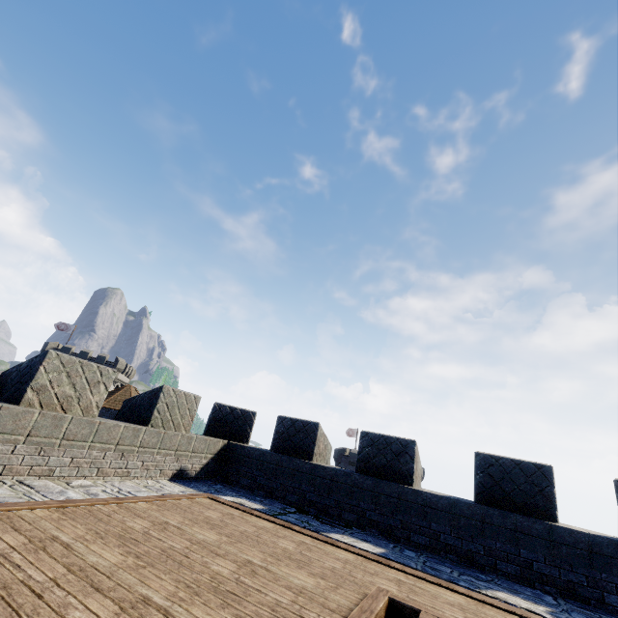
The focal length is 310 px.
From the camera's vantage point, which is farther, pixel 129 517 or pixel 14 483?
pixel 14 483

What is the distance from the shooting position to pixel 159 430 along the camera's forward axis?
708cm

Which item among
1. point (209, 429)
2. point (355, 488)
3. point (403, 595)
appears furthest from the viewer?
point (209, 429)

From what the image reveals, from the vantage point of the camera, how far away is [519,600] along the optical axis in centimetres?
449

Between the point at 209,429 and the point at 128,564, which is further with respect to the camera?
the point at 209,429

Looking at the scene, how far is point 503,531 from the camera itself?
573 centimetres

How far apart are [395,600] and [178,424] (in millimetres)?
6159

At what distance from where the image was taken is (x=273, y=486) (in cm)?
789

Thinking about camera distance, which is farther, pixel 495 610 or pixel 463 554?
pixel 463 554

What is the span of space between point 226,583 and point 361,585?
1.74m

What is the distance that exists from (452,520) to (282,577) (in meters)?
4.21

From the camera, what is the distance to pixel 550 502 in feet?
19.1

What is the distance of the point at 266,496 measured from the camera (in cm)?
785

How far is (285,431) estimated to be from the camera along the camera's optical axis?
868 centimetres

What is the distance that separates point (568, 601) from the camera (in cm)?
495

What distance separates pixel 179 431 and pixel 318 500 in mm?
3840

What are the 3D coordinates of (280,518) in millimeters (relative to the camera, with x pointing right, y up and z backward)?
(-562, -4125, -6098)

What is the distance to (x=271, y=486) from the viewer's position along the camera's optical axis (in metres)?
7.91

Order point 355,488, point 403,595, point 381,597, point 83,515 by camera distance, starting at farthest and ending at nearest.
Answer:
point 355,488 → point 83,515 → point 403,595 → point 381,597

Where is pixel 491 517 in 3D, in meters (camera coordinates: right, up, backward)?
(3.47, -3.96, -5.89)

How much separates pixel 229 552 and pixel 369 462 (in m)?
4.37

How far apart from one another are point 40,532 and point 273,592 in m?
2.57

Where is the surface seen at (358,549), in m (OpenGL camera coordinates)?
(0.81, -3.93, -5.05)
